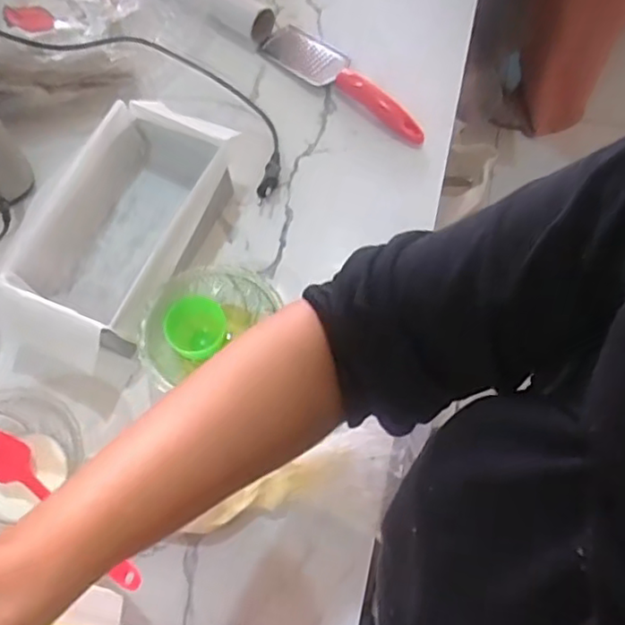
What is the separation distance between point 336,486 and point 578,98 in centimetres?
122.8

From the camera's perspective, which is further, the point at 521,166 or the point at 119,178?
the point at 521,166

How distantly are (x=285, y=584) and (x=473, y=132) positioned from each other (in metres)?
1.25

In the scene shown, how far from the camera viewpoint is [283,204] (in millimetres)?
635

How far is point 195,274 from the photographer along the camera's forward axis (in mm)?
552

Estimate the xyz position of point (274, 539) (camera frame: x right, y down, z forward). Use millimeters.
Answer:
(-30, 178, 505)

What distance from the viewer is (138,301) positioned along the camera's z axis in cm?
53.7

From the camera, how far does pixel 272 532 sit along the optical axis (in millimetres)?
505

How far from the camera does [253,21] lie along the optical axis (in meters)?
0.70

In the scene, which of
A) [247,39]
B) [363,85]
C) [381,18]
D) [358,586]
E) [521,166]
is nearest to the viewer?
[358,586]

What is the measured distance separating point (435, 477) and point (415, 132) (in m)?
0.45

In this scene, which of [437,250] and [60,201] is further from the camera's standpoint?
[60,201]

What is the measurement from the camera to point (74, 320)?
0.52 m

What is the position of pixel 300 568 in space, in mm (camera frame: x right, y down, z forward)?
(-9, 198, 501)

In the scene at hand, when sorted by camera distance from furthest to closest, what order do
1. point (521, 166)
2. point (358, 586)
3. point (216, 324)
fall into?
point (521, 166) > point (216, 324) > point (358, 586)

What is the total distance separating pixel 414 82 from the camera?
1001mm

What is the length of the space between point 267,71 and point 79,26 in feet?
0.68

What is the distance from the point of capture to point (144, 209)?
63.2cm

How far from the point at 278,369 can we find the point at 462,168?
821 mm

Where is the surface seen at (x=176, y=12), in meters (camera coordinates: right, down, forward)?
(-0.157, -0.348, 0.726)

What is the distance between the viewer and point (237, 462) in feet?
0.99

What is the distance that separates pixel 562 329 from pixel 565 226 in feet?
0.14

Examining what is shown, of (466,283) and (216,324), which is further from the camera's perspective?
(216,324)
